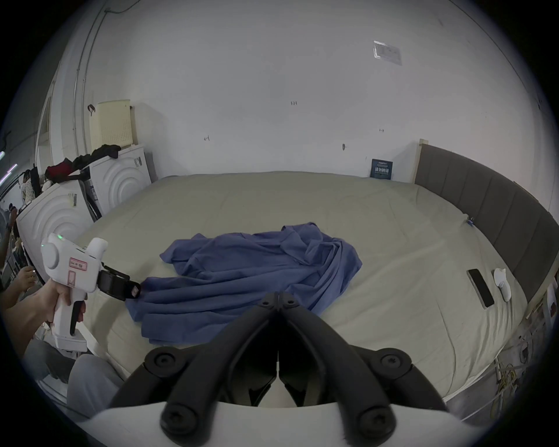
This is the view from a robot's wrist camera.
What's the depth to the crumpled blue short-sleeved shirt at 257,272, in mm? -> 321 mm
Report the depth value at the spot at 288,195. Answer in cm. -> 68.5 cm
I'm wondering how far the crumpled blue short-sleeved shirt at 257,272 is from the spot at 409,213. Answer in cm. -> 61.4 cm
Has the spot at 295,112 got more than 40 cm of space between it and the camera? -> yes
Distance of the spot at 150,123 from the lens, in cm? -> 99.0 cm
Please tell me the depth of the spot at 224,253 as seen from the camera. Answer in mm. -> 358 mm
